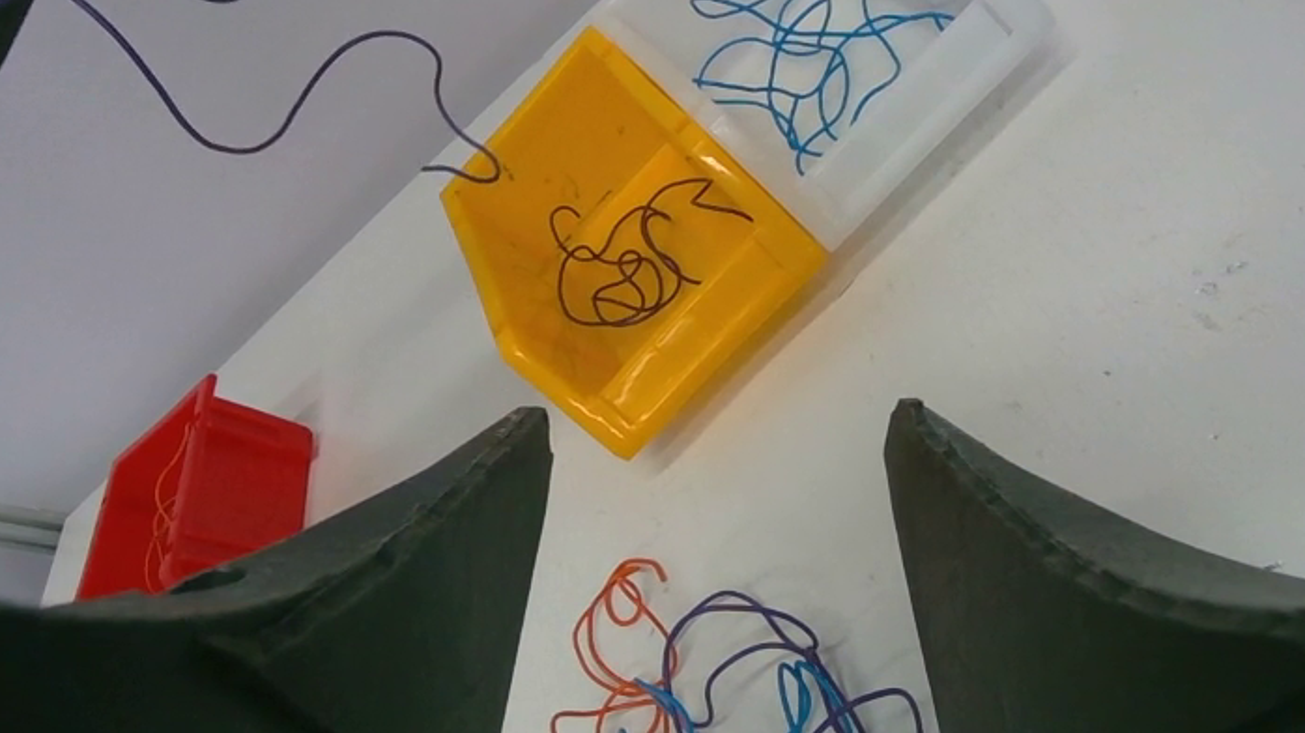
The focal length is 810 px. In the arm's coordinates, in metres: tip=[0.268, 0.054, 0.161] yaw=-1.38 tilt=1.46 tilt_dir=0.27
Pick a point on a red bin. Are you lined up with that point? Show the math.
Red bin: pixel (202, 500)
Where the gripper would land, going straight down: (1010, 585)
Offset right in the picture ≈ -0.428 m
Offset up in the picture ≈ 0.096 m
Picture right, in the arm's axes = (cos(yaw), sin(yaw)) = (cos(-1.38), sin(-1.38)) = (0.190, -0.982)
Picture up, in the arm's axes = (-sin(yaw), cos(yaw)) = (0.982, 0.190)
Move = offset right * picture right + offset up * picture up = -0.428 * (0.190, -0.982) + 0.096 * (0.982, 0.190) = (0.013, 0.439) m
New position = tip + move = (0.268, 0.054) + (0.013, 0.439) = (0.281, 0.493) m
Distance to move = sqrt(0.013^2 + 0.439^2) = 0.439 m
Lined up (within 0.02 m)? 0.439 >= 0.02, so no
